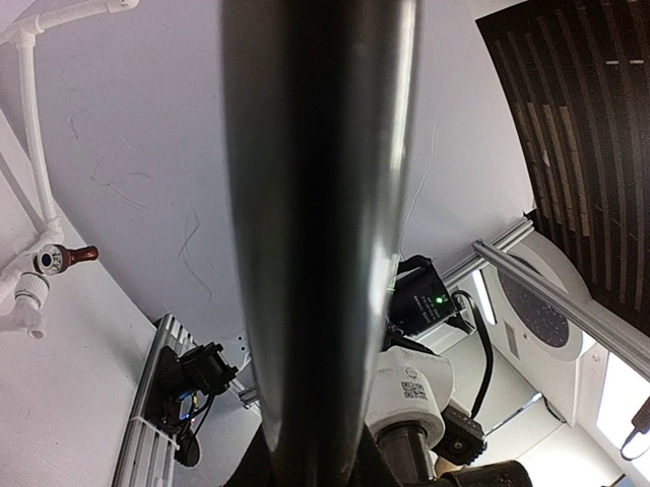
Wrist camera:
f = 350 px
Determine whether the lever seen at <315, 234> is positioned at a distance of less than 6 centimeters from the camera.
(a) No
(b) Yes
b
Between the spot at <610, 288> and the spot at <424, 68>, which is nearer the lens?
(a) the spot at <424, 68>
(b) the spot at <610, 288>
a
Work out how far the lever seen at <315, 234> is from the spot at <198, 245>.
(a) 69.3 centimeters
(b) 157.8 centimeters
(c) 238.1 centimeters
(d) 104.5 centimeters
a
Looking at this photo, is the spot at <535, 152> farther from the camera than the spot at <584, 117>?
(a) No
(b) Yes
b
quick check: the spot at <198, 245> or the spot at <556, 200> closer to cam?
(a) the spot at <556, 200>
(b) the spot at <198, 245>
b
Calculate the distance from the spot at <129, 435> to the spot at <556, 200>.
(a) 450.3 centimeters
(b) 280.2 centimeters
b
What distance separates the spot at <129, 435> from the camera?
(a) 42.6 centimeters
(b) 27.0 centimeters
a
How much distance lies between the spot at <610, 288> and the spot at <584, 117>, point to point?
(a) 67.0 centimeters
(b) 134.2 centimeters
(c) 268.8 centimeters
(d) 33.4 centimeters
b
